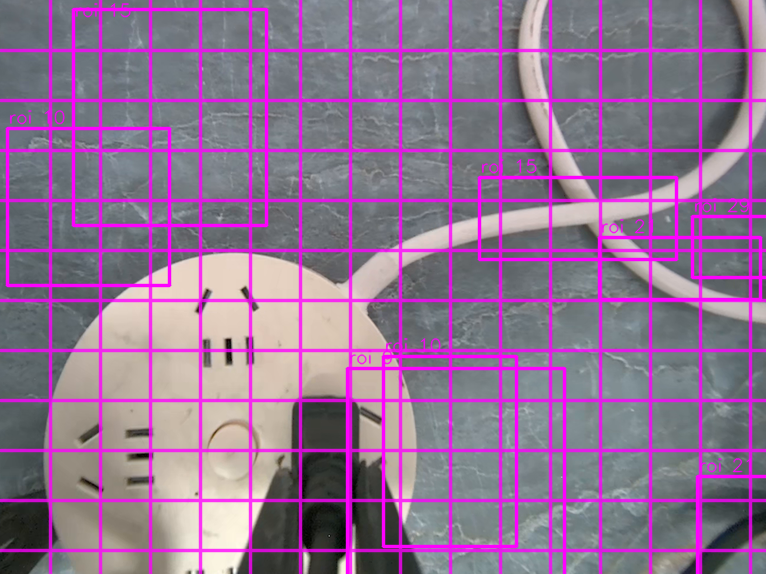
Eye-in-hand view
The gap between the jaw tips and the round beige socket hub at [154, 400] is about 5.6 cm.
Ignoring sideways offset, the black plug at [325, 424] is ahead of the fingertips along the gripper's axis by 1.3 cm.
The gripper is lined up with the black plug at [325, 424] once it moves 0.1 cm to the left and 0.6 cm up.
